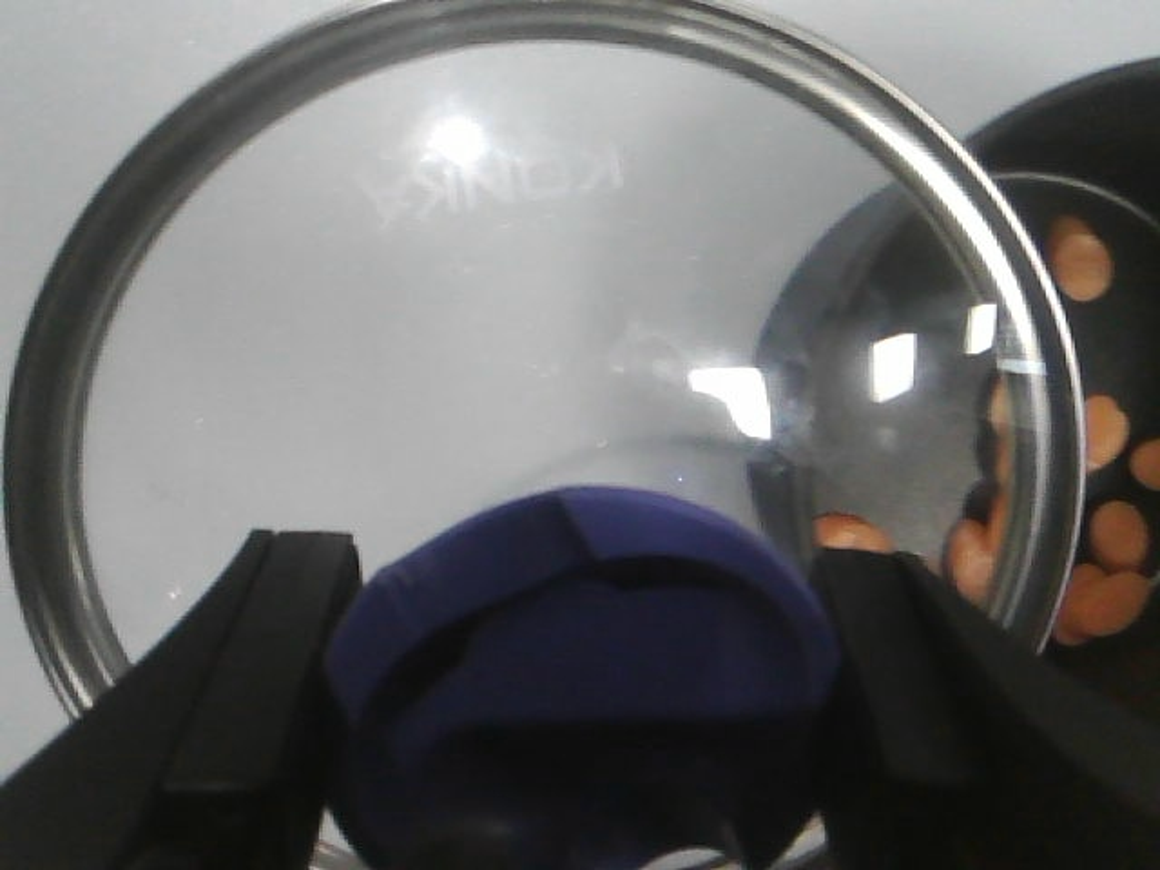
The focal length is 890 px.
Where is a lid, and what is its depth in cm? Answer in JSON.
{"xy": [457, 258], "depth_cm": 27.6}
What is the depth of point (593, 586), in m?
0.086
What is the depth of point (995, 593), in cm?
16.5
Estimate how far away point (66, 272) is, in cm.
14.4
